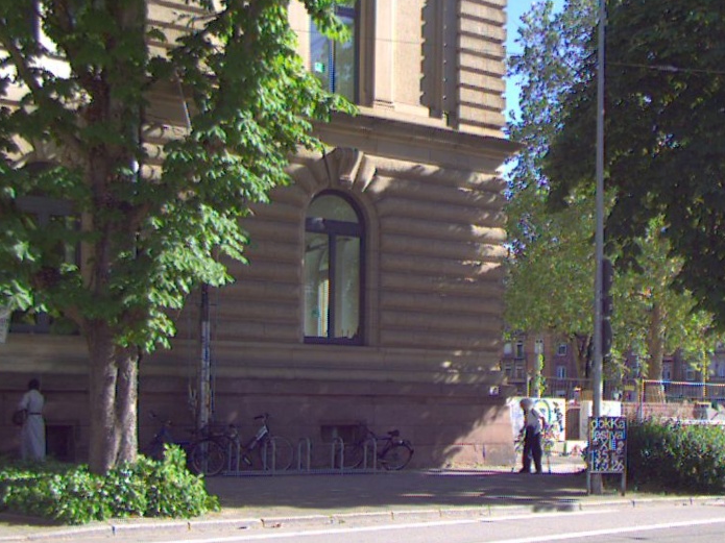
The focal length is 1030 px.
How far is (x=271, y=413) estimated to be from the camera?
19.8m

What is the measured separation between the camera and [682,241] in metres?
19.7

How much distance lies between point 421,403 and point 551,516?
8882 mm

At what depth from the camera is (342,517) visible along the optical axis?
12.5m

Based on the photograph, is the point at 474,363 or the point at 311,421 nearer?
the point at 311,421

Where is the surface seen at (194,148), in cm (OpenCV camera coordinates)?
(-199, -138, 1259)

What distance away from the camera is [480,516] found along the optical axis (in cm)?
1274

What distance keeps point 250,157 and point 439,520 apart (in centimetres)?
633

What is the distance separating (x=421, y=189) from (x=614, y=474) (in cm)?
803

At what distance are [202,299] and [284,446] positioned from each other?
3073 millimetres

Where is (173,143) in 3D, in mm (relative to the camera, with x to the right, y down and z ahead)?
(-2193, -1413, 12322)

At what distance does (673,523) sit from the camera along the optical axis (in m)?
12.0

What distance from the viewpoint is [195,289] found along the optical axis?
61.7 feet

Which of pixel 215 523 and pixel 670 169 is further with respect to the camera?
pixel 670 169

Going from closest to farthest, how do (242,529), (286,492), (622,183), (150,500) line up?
(242,529) → (150,500) → (286,492) → (622,183)

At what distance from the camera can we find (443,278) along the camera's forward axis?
2212 centimetres

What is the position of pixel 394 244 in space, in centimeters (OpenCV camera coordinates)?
(69, -53, 2165)

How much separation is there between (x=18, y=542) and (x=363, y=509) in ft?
15.5

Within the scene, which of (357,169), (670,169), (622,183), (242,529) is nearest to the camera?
(242,529)

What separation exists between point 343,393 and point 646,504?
775 cm

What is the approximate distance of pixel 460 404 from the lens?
865 inches

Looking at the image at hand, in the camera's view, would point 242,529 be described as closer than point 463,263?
Yes

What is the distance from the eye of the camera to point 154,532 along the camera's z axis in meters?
11.0
